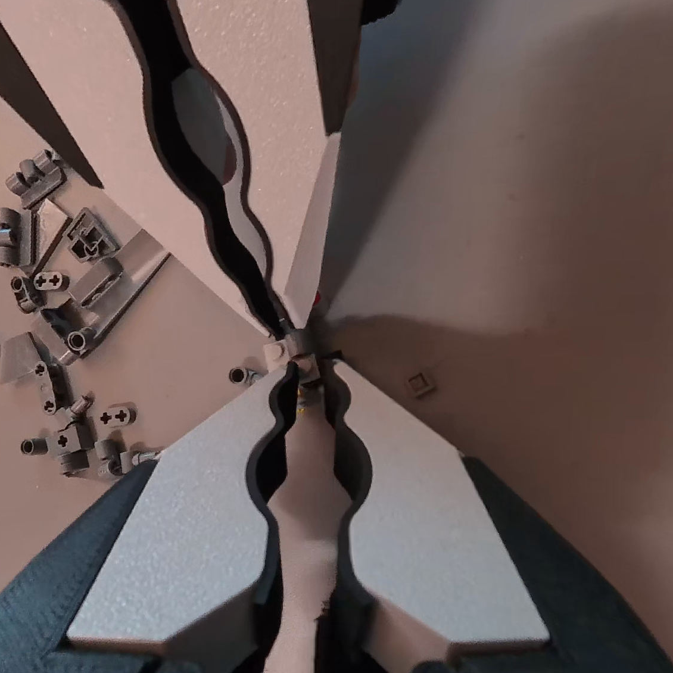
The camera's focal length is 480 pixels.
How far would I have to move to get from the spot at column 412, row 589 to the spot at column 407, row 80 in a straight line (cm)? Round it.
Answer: 17
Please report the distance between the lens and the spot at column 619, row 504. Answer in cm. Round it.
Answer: 14
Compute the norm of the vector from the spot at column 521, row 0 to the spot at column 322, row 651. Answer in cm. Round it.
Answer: 22
